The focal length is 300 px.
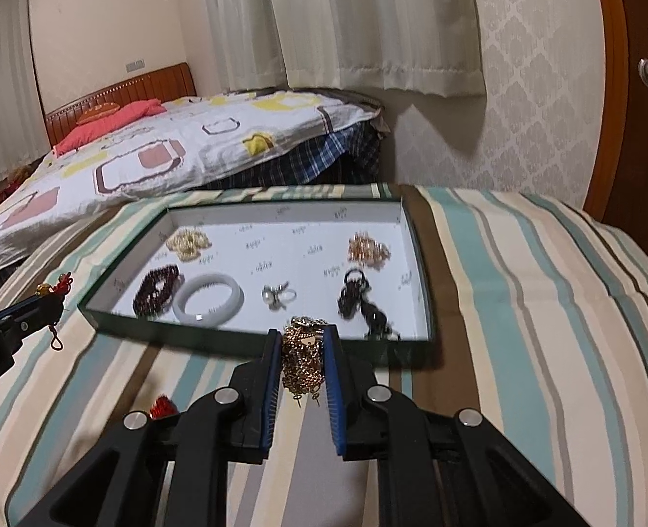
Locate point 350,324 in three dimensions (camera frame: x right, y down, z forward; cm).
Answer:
(2.2, 5.0, 24.5)

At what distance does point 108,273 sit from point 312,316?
23.7 cm

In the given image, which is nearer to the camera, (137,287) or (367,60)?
(137,287)

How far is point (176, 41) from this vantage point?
193.1 cm

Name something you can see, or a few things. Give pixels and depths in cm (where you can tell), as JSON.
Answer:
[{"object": "pearl ring", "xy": [278, 296]}, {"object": "white bangle", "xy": [208, 304]}, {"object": "striped bed cover", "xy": [529, 321], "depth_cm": 22.4}, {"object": "bunched gold chain", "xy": [302, 360]}]

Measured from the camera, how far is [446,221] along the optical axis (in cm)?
35.1

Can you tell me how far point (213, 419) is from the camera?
0.205 ft

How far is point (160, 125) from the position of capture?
106.9cm

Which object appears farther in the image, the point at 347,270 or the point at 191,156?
the point at 191,156

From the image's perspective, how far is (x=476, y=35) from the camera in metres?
0.532

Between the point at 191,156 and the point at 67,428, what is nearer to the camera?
the point at 67,428

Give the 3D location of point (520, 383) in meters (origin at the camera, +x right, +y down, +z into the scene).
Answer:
(0.153, 0.090, 0.179)

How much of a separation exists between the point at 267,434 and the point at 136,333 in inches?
9.06

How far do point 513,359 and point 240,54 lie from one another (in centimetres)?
156.9

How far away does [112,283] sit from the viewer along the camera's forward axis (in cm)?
28.1

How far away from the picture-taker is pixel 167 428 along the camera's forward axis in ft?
0.206

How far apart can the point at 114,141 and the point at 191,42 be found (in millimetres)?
1647

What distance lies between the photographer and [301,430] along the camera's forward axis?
0.175 m
